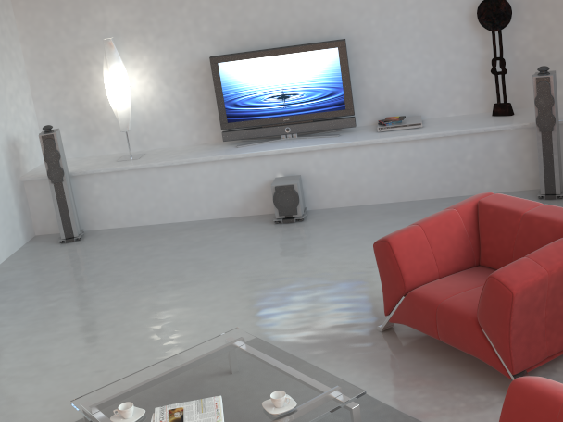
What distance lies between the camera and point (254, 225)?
7.85 meters

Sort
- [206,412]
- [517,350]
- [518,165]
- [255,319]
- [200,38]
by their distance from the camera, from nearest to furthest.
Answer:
1. [206,412]
2. [517,350]
3. [255,319]
4. [518,165]
5. [200,38]

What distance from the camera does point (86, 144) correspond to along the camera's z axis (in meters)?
8.81

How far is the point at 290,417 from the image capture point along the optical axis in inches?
157

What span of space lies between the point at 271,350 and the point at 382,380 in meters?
0.67

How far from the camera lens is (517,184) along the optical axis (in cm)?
769

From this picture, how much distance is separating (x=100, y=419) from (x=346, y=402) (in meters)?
1.26

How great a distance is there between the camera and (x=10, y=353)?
584cm

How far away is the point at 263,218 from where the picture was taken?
8.01 m

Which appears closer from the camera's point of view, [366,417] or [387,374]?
[366,417]

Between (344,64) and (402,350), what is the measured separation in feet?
11.9

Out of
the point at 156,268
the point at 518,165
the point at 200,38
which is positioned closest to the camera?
the point at 156,268

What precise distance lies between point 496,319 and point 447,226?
0.98m

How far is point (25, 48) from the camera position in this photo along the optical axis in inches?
337

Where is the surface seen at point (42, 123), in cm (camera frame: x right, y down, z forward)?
(-259, -95, 880)

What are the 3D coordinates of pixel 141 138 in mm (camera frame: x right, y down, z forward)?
(-1496, -775, 8697)

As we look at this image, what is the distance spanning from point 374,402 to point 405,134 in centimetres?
365

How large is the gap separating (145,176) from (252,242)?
149cm

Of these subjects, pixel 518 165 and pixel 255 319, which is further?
pixel 518 165

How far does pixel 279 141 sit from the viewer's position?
8.21 metres

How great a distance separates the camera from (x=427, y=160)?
7.74 meters

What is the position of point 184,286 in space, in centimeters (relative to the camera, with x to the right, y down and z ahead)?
(-78, 60, 660)

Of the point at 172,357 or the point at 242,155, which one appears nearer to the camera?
the point at 172,357
